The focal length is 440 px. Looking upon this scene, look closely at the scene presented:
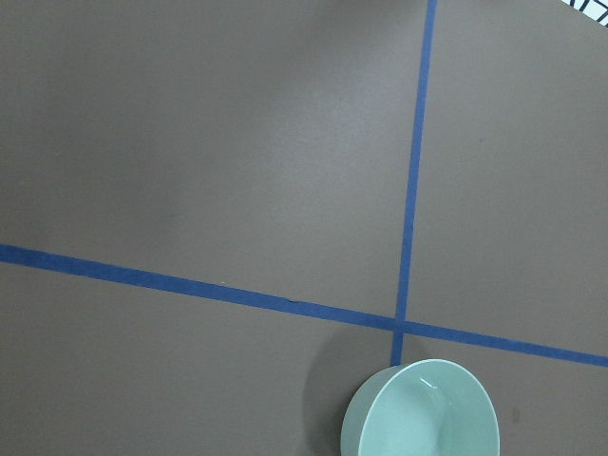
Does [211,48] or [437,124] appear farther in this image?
[437,124]

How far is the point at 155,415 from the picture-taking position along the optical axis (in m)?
0.273

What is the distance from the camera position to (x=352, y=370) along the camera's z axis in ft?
1.085

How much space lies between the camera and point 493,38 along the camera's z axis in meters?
0.445

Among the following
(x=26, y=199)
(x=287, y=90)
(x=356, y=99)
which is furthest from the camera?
(x=356, y=99)

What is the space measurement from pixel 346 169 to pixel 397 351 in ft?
0.492

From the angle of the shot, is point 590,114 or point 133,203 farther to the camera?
point 590,114

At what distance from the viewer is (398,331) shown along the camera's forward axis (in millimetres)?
352

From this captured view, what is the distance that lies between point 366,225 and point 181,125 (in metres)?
0.159

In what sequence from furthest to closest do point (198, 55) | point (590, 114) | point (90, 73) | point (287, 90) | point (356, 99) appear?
point (590, 114)
point (356, 99)
point (287, 90)
point (198, 55)
point (90, 73)

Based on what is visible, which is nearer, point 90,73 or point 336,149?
point 90,73

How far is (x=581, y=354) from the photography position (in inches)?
16.94

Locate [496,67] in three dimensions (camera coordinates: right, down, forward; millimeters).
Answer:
(193, -162, 441)

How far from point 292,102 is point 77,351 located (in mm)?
228

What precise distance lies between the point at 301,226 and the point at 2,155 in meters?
0.195

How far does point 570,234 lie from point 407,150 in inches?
8.23

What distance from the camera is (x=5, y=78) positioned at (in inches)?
10.53

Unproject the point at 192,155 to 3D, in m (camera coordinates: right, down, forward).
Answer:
(-0.077, -0.052, 0.306)

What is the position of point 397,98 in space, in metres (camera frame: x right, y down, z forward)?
(0.082, -0.115, 0.386)

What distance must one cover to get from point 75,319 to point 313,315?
0.157 meters

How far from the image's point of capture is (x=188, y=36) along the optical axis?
1.042 feet

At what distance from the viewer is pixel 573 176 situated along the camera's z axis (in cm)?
46.5

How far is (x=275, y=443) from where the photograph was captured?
11.80 inches
